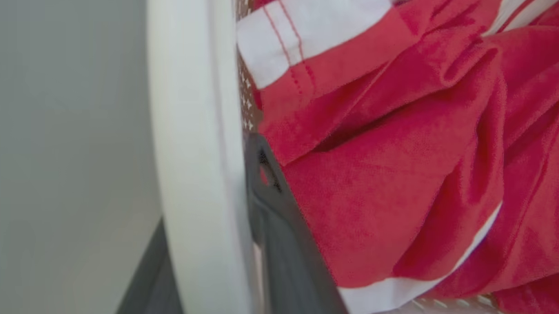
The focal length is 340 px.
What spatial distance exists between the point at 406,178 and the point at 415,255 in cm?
3.3

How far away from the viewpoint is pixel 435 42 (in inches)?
4.66

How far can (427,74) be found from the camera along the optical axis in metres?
0.118

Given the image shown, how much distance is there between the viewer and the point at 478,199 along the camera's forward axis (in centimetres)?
12.9

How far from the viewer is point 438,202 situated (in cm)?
13.3

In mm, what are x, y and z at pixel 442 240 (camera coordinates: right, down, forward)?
(56, 29, 132)

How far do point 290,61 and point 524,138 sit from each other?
0.322 feet

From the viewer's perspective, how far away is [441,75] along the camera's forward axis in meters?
0.117

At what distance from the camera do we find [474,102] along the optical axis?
0.123 meters

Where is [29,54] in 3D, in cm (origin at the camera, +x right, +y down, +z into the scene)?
(-14.7, -6.0, 17.3)

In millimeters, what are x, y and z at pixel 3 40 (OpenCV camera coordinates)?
(-162, -68, 168)

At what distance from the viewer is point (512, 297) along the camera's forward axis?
5.98 inches

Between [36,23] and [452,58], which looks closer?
[452,58]

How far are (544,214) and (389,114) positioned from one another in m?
0.066

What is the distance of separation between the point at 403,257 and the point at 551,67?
0.090m

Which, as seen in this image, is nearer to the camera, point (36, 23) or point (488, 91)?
point (488, 91)

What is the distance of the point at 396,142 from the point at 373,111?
0.047 ft

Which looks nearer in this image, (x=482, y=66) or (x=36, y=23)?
(x=482, y=66)

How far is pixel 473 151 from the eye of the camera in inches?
5.12

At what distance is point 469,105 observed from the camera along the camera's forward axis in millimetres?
123

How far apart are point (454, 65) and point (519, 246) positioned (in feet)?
0.230
